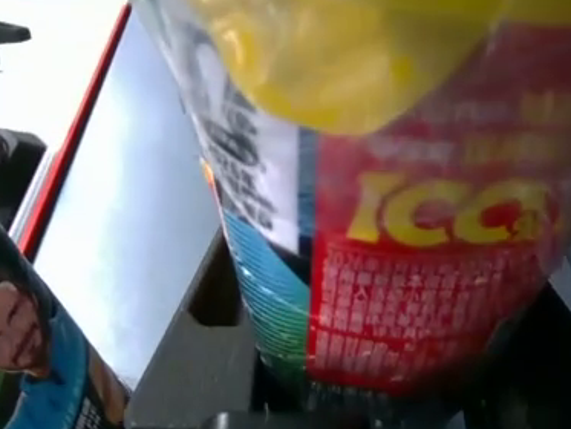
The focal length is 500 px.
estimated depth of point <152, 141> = 0.358 m
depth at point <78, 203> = 0.324 m
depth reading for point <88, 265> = 0.289 m
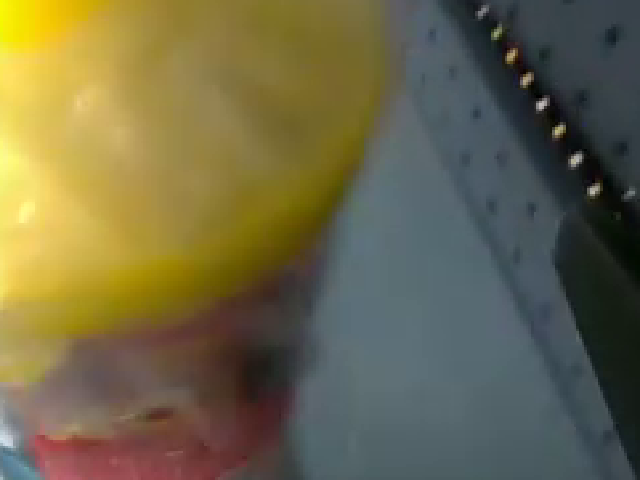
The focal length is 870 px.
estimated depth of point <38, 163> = 0.083 m
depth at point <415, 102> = 0.401 m
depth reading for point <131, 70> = 0.090 m
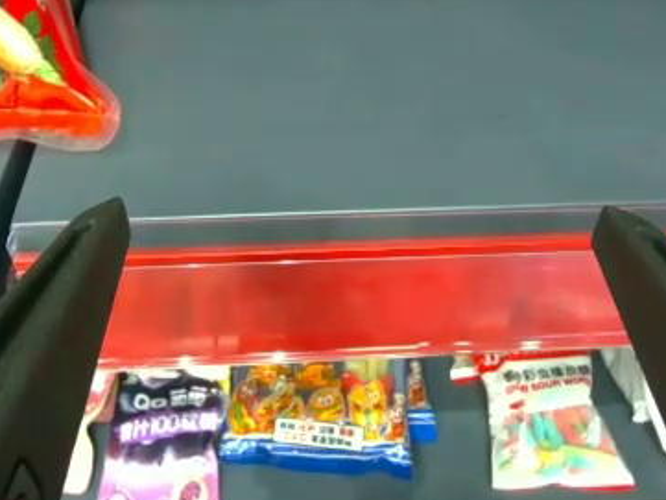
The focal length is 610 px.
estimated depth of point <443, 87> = 0.222 m
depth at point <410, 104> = 0.216 m
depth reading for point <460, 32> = 0.243 m
